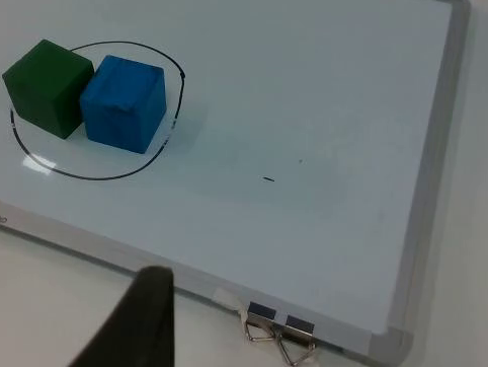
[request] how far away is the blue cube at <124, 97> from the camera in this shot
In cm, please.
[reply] About 45.1 centimeters
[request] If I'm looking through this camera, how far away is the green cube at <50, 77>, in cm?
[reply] About 46.9 centimeters
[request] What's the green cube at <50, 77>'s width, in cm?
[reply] About 5.8 centimeters
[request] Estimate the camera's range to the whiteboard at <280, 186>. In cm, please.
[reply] About 46.4 centimeters
